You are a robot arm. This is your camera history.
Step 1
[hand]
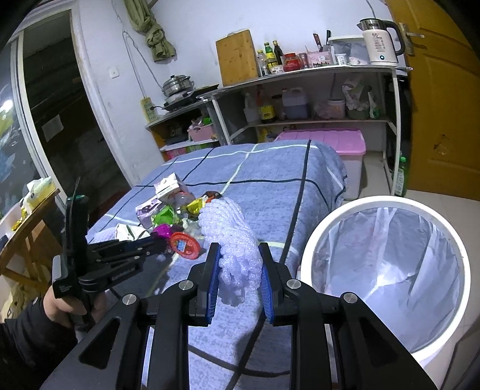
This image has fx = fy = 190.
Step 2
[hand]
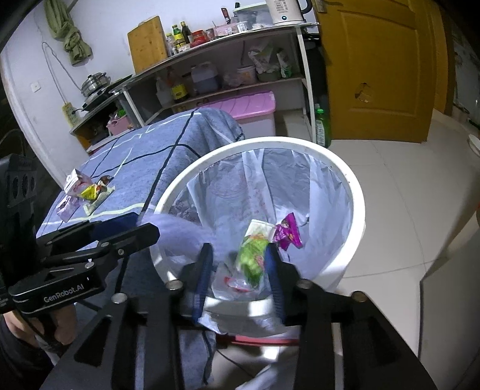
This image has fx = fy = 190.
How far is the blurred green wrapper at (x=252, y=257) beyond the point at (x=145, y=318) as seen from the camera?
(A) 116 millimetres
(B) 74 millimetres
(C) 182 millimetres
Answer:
C
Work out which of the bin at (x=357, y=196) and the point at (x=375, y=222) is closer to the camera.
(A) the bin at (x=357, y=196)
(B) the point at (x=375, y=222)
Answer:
A
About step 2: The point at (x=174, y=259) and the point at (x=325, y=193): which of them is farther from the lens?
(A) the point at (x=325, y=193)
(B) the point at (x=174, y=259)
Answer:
A
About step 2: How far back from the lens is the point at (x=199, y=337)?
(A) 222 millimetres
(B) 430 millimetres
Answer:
A
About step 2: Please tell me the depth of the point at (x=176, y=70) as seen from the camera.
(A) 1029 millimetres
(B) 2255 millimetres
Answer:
A
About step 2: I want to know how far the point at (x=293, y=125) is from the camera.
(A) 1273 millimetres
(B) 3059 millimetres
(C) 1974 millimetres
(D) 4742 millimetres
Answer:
A
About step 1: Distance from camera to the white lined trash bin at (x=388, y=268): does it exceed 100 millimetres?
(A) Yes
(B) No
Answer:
A
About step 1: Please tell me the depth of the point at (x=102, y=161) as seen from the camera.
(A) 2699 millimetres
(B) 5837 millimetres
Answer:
A
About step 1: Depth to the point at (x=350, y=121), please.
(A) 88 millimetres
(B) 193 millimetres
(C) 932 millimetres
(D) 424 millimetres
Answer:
C
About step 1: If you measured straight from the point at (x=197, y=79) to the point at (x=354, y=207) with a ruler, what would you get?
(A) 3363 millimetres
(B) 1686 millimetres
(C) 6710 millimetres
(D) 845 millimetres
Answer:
B
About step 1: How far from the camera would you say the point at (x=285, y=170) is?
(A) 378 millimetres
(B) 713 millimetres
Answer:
A
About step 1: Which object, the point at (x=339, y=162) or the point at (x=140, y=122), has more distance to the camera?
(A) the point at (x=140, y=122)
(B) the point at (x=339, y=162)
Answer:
A
